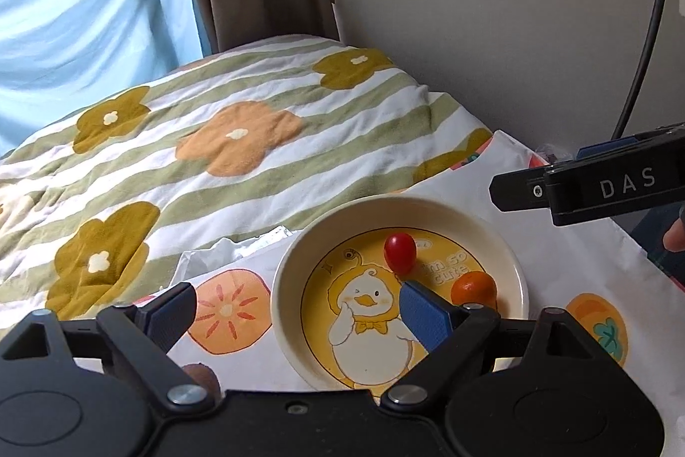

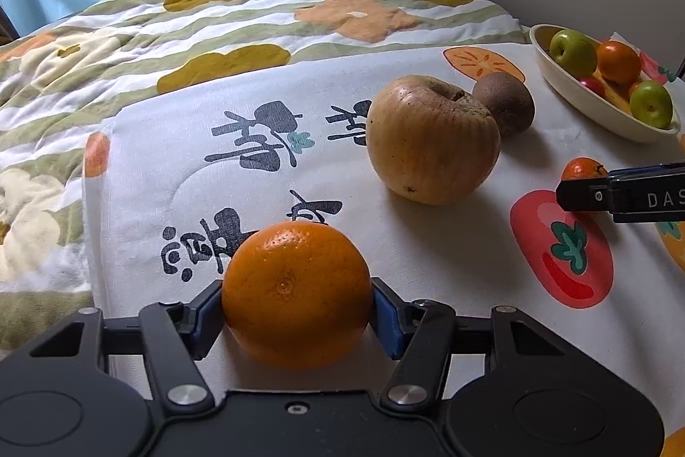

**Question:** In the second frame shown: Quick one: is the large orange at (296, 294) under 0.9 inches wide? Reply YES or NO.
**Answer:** NO

